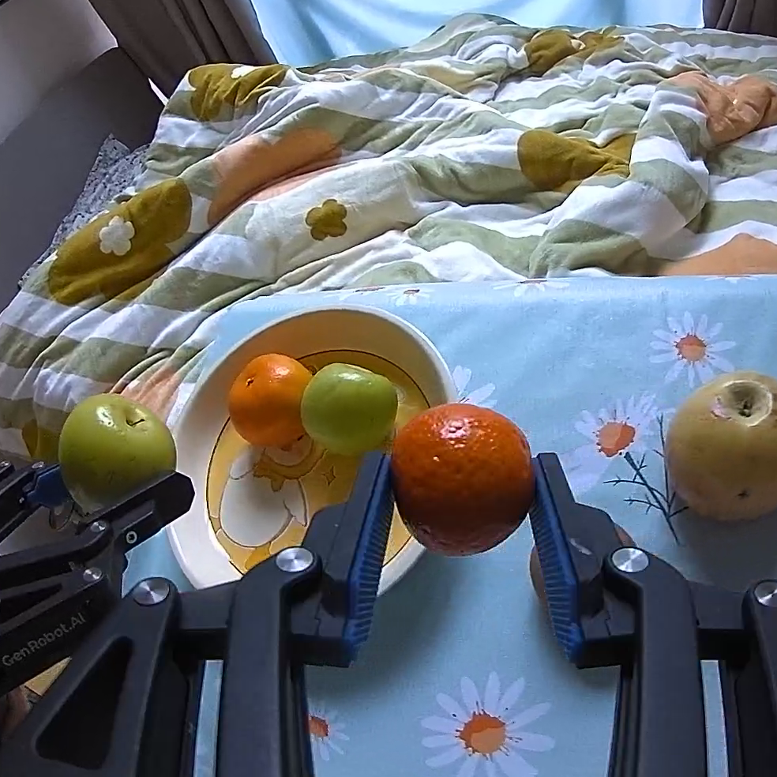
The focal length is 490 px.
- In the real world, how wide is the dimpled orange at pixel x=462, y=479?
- 3.1 cm
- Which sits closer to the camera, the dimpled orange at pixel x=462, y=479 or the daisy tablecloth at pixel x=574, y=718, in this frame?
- the dimpled orange
